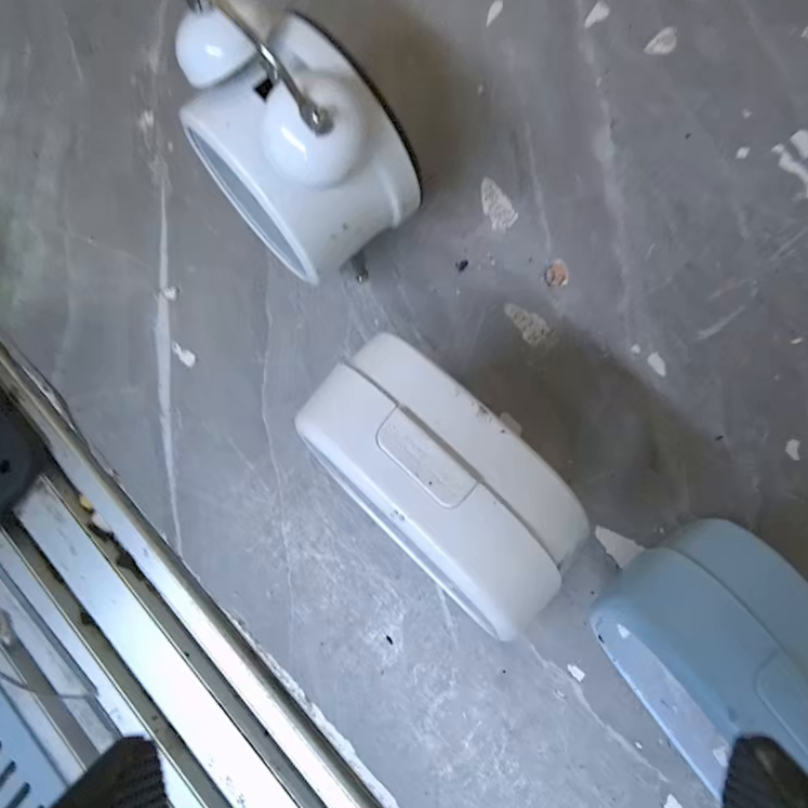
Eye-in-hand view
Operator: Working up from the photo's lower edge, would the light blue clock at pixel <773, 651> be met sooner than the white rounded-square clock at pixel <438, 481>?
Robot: yes
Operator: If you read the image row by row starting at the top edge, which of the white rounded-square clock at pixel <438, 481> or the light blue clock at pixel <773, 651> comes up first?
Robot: the white rounded-square clock
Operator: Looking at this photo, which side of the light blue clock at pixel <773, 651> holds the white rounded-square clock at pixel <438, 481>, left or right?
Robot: left
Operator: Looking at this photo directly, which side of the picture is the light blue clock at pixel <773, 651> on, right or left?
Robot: right
